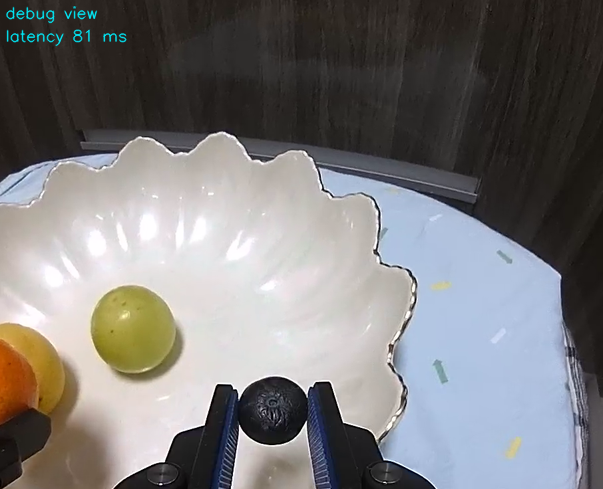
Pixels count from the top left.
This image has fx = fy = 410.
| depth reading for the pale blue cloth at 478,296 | 26.2 cm |
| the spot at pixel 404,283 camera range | 18.7 cm |
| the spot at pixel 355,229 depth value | 22.9 cm |
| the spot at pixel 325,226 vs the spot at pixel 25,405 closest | the spot at pixel 25,405 |
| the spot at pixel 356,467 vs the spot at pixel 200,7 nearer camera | the spot at pixel 356,467 |
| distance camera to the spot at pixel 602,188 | 41.3 cm |
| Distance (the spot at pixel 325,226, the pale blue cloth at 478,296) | 11.8 cm |
